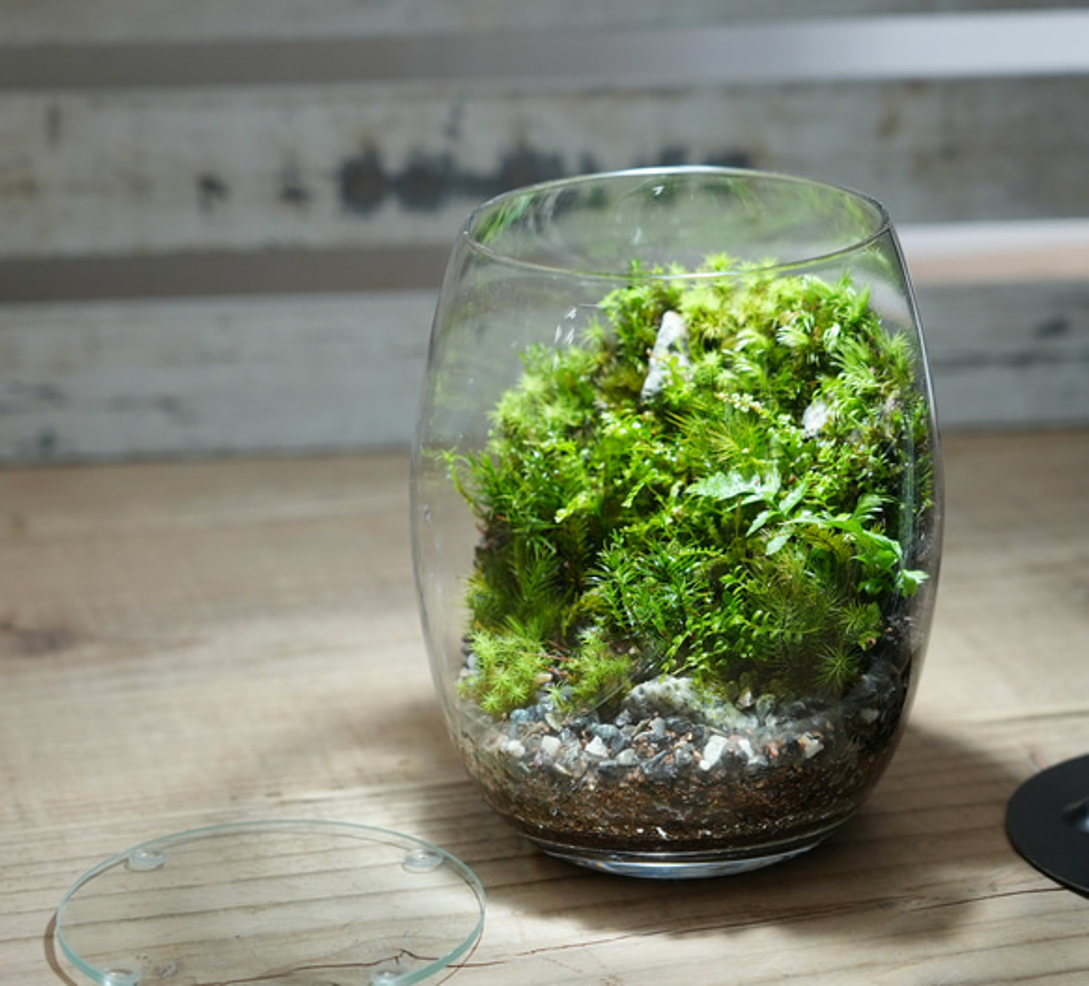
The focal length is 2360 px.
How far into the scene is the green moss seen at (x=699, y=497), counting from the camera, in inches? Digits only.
19.4
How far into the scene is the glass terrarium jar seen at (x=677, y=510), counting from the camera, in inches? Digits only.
19.5
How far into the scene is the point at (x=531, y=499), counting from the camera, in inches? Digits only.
20.1
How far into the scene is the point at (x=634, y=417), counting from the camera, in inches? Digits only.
20.0
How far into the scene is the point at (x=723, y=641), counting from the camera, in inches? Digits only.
19.4
